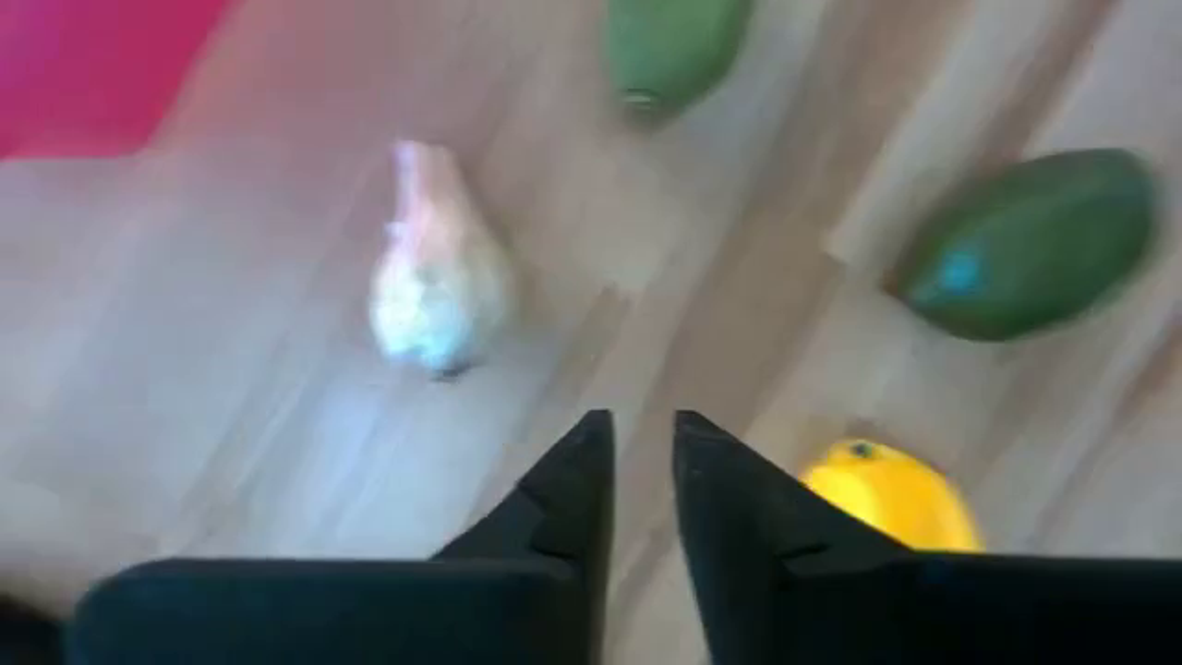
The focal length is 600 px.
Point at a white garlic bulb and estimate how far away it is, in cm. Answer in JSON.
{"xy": [446, 285], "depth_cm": 15.5}
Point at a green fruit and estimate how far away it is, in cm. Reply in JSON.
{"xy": [1037, 241], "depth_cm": 16.0}
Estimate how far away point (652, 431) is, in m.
0.202
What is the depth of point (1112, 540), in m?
0.234
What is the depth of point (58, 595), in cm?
18.4
